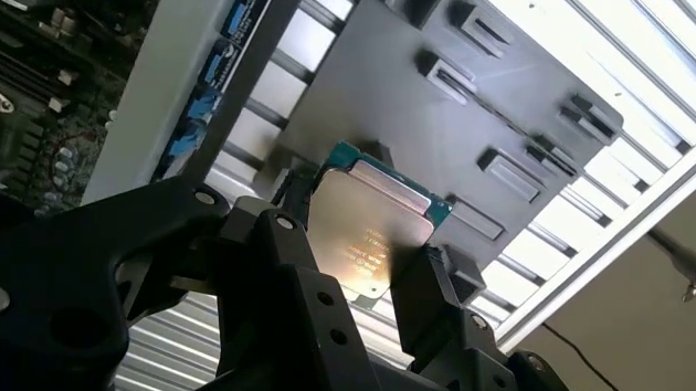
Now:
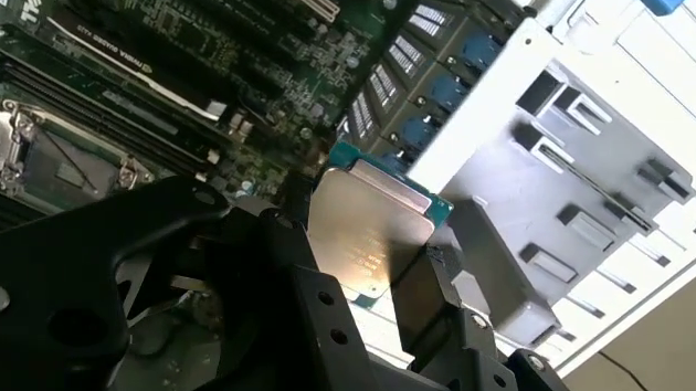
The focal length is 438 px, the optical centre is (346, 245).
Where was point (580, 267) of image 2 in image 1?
[507, 223]
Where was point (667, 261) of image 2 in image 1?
[609, 220]
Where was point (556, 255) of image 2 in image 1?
[478, 208]
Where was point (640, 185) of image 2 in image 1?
[565, 126]
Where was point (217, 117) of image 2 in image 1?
[26, 6]
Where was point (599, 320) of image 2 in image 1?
[539, 288]
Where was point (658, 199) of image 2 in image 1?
[589, 144]
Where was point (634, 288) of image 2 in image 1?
[575, 252]
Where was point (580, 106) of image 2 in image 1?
[478, 23]
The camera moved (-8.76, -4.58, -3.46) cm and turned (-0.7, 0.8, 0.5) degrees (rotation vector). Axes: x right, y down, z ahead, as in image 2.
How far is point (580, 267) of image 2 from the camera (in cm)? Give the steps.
Same point in image 1: (507, 223)
Lens distortion: small
Without the rotation = (507, 223) rotated by (0.7, -0.8, -0.5) degrees = (500, 216)
Shift in x = 500 - 580 = -80 px
Pixels from centre = 500 - 346 = 154 px
Depth = (focal length * move right - pixels from centre * move ahead) / shift = (438 * (-8.76) - 154 * (-3.46)) / (-80) = (-3836.88 - (-532.84)) / (-80) = -3304.04 / (-80) = 41.3 cm
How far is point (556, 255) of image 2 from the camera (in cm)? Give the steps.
Same point in image 1: (478, 208)
Lens distortion: small
Without the rotation = (478, 208) rotated by (0.7, -0.8, -0.5) degrees = (471, 202)
Shift in x = 471 - 556 = -85 px
Pixels from centre = 471 - 346 = 125 px
Depth = (focal length * move right - pixels from centre * move ahead) / shift = (438 * (-8.76) - 125 * (-3.46)) / (-85) = (-3836.88 - (-432.5)) / (-85) = -3404.38 / (-85) = 40.1 cm
